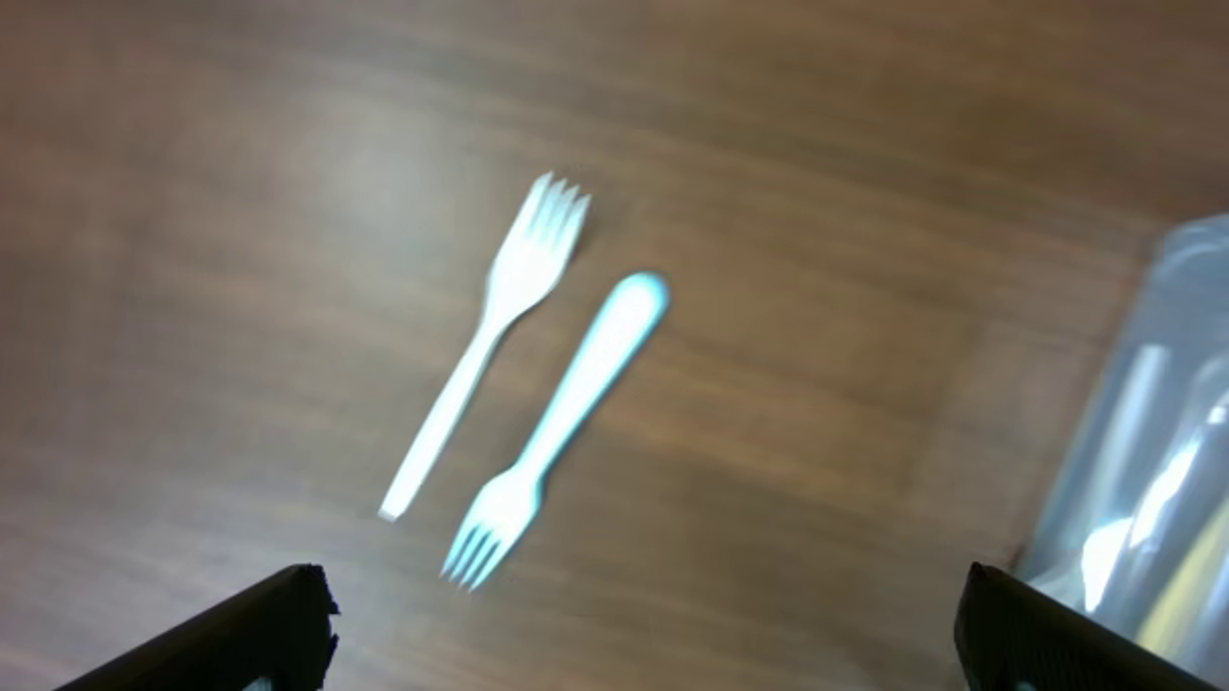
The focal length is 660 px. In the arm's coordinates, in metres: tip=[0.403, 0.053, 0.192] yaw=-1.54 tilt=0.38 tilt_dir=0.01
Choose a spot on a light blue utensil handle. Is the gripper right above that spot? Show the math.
Light blue utensil handle: pixel (635, 306)
Spot straight below the gripper: (641, 405)
Gap right in the picture ≈ -0.003 m
Gap up in the picture ≈ 0.046 m
Picture right, in the arm's axes = (cos(yaw), sin(yaw)) = (cos(-1.54), sin(-1.54)) = (0.031, -1.000)
Picture up, in the arm's axes = (-sin(yaw), cos(yaw)) = (1.000, 0.031)
Move = gap right × picture right + gap up × picture up = -0.003 × (0.031, -1.000) + 0.046 × (1.000, 0.031) = (0.046, 0.004) m
Goal = tip + move = (0.403, 0.053) + (0.046, 0.004) = (0.449, 0.057) m
Length of the move = √(0.046² + 0.004²) = 0.046 m
Lined up (within 0.02 m)? 0.046 ≥ 0.02, so no
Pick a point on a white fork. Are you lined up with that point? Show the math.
White fork: pixel (536, 249)
Spot straight below the gripper: (641, 405)
Gap right in the picture ≈ -0.047 m
Gap up in the picture ≈ 0.070 m
Picture right, in the arm's axes = (cos(yaw), sin(yaw)) = (cos(-1.54), sin(-1.54)) = (0.031, -1.000)
Picture up, in the arm's axes = (-sin(yaw), cos(yaw)) = (1.000, 0.031)
Move = gap right × picture right + gap up × picture up = -0.047 × (0.031, -1.000) + 0.070 × (1.000, 0.031) = (0.069, 0.049) m
Goal = tip + move = (0.403, 0.053) + (0.069, 0.049) = (0.472, 0.102) m
Length of the move = √(0.069² + 0.049²) = 0.085 m
Lined up (within 0.02 m)? 0.085 ≥ 0.02, so no
